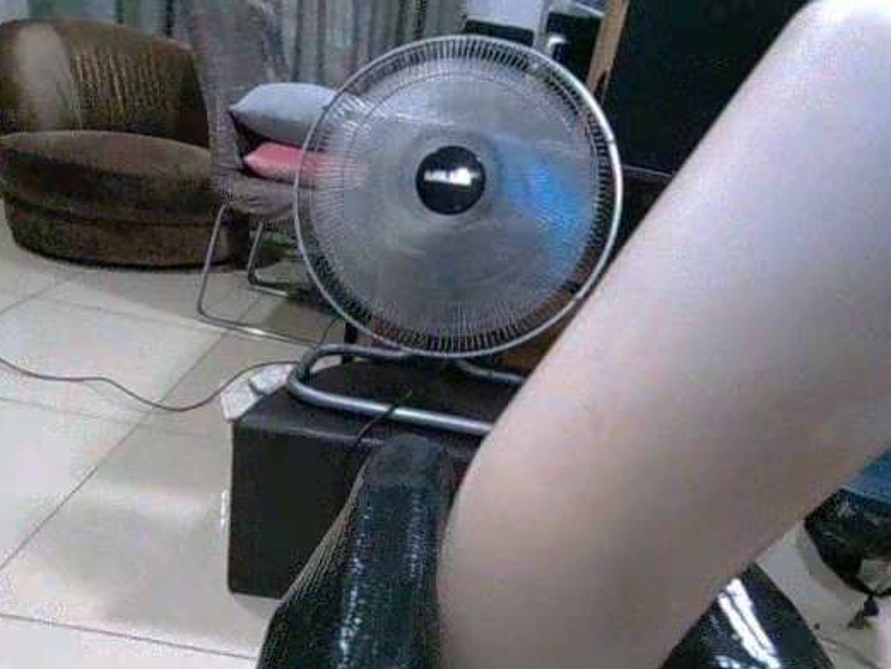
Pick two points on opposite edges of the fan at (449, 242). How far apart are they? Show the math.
True span ~ 50.2 cm
Edges: (417, 422), (486, 38)
Span in the image = sqrt((486 - 417)**2 + (422 - 38)**2) = 390 px
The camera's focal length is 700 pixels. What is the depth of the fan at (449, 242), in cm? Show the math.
Depth = focal length * true span / span in the image = 700 * 50.2 / 390 = 90.1 cm
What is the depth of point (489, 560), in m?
0.061
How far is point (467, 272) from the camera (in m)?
0.893
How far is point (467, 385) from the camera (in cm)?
103.0
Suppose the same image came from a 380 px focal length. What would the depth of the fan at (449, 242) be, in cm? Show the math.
Depth = focal length * true span / span in the image = 380 * 50.2 / 390 = 48.9 cm
